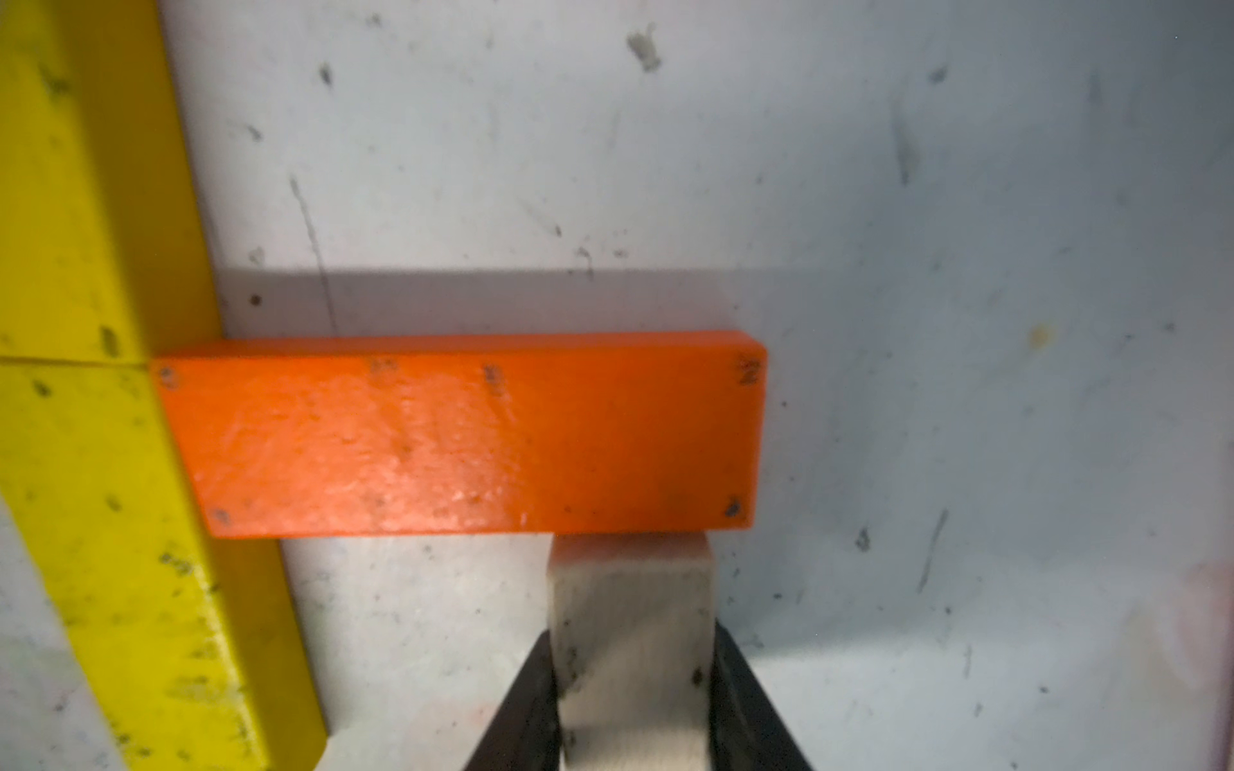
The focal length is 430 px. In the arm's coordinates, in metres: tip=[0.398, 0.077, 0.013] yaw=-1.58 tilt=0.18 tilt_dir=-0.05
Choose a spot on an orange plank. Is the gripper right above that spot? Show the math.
Orange plank: at (524, 432)
Spot straight below the gripper: (624, 645)
Error right in the image: about -0.015 m
Error up in the image: about 0.053 m
Image right, in the arm's axes = (cos(yaw), sin(yaw)) = (cos(-1.58), sin(-1.58)) = (-0.009, -1.000)
Image up, in the arm's axes = (-sin(yaw), cos(yaw)) = (1.000, -0.009)
Move = error right * image right + error up * image up = -0.015 * (-0.009, -1.000) + 0.053 * (1.000, -0.009) = (0.053, 0.015) m
New position = tip + move = (0.398, 0.077) + (0.053, 0.015) = (0.451, 0.092) m
Distance to move = sqrt(0.053^2 + 0.015^2) = 0.055 m
Lined up (within 0.02 m)? 0.055 >= 0.02, so no
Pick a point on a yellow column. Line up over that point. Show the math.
Yellow column: at (173, 603)
Spot straight below the gripper: (624, 645)
Error right in the image: about -0.077 m
Error up in the image: about 0.022 m
Image right, in the arm's axes = (cos(yaw), sin(yaw)) = (cos(-1.58), sin(-1.58)) = (-0.009, -1.000)
Image up, in the arm's axes = (-sin(yaw), cos(yaw)) = (1.000, -0.009)
Move = error right * image right + error up * image up = -0.077 * (-0.009, -1.000) + 0.022 * (1.000, -0.009) = (0.023, 0.077) m
New position = tip + move = (0.398, 0.077) + (0.023, 0.077) = (0.421, 0.154) m
Distance to move = sqrt(0.023^2 + 0.077^2) = 0.080 m
Lined up already (within 0.02 m)? 0.080 >= 0.02, so no
